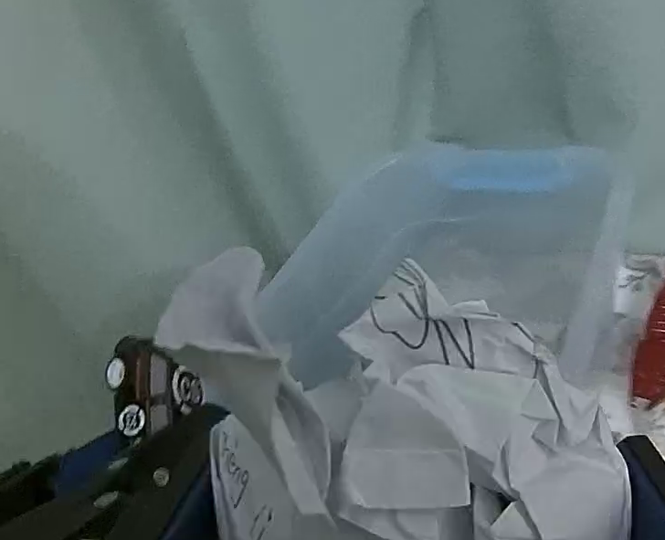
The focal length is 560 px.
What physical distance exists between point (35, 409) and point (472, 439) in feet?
1.291

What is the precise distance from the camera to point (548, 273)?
49.9 cm

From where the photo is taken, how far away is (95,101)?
368 millimetres

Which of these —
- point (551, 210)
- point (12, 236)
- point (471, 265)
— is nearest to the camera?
point (12, 236)

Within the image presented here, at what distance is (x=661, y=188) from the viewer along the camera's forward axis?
0.398 m

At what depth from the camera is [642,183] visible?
1.306 feet

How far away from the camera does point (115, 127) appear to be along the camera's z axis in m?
0.385

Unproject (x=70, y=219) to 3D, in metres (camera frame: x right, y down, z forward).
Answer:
(-0.196, -0.037, 0.384)

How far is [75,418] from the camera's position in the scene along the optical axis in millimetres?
411

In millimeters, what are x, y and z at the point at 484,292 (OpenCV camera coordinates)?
(143, 22, 514)

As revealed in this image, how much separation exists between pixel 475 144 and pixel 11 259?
0.390 meters

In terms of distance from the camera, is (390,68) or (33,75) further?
(390,68)

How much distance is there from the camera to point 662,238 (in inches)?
17.04

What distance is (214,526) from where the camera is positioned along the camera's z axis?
9.8 cm

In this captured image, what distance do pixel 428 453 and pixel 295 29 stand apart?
0.374 metres

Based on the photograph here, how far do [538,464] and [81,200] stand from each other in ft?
1.247

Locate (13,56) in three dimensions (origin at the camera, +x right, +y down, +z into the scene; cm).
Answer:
(-21.9, -14.1, 31.3)

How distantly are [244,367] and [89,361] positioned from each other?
377mm

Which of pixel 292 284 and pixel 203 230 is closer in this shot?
pixel 292 284

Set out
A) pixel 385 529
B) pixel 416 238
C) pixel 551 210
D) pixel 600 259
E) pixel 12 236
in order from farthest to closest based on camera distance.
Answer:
pixel 416 238 → pixel 551 210 → pixel 12 236 → pixel 600 259 → pixel 385 529

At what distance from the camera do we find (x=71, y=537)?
0.257 ft

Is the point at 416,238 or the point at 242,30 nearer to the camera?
the point at 242,30

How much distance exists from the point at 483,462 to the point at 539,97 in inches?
14.47
